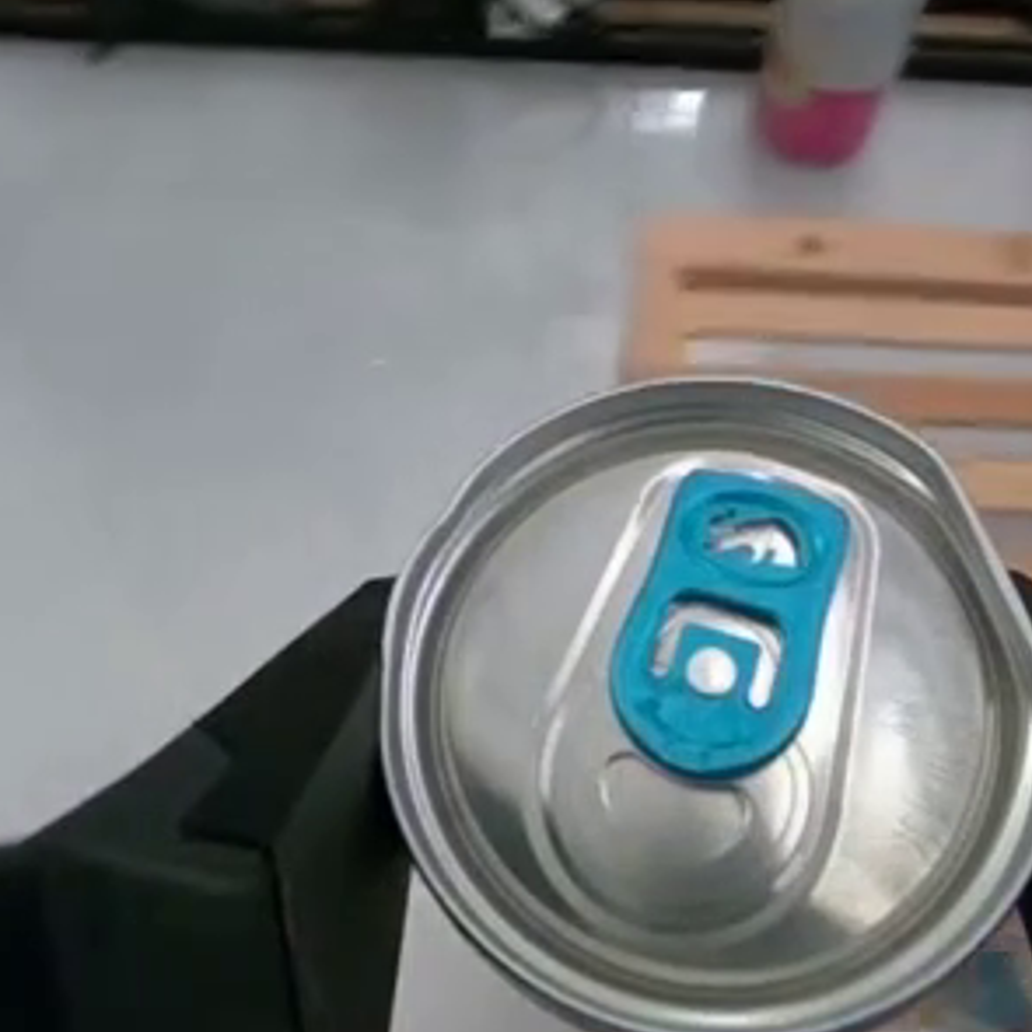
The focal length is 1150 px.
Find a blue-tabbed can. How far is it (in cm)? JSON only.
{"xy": [715, 711], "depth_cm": 8.6}
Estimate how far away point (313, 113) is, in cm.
61.8
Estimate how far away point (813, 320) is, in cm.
35.7
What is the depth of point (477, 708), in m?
0.09
